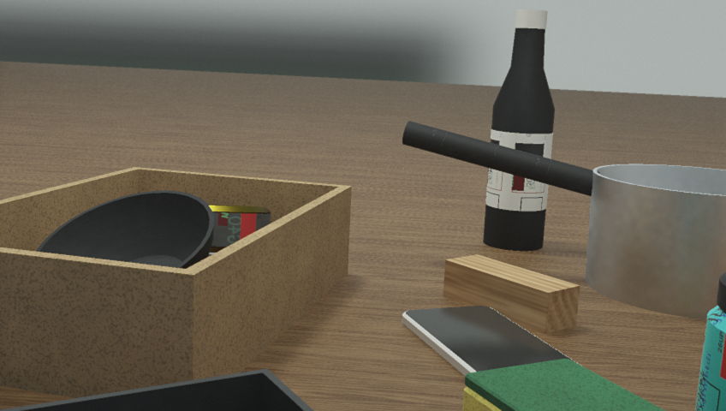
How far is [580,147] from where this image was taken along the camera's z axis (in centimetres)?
179.2

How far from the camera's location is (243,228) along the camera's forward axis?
0.632 metres

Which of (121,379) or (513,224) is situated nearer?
(121,379)

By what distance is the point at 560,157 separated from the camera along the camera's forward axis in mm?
1595

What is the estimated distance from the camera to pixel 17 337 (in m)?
0.448

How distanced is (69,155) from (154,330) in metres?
0.979

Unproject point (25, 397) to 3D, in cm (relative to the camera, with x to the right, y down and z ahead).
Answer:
(-17.8, 10.1, 44.3)

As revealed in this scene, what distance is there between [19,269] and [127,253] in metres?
0.149

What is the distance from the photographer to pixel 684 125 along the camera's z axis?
100.76 inches

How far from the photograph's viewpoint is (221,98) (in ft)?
9.205

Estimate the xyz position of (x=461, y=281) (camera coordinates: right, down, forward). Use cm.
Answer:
(7.5, 5.8, 64.2)

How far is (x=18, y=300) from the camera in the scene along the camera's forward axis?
44.4cm

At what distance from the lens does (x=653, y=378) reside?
51.1cm

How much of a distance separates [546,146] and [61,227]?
459 mm

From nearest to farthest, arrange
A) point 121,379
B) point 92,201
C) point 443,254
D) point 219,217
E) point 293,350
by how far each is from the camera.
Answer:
point 121,379 < point 293,350 < point 219,217 < point 92,201 < point 443,254

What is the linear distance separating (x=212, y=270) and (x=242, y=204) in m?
0.286

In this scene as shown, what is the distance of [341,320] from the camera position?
0.591m

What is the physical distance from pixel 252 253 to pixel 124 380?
0.103m

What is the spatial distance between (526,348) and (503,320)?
53 mm

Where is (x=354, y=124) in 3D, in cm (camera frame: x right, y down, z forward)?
(-2.2, -19.9, 207.8)

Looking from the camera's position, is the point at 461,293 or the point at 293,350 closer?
the point at 293,350

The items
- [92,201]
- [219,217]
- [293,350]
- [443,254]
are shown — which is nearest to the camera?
[293,350]

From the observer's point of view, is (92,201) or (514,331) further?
(92,201)
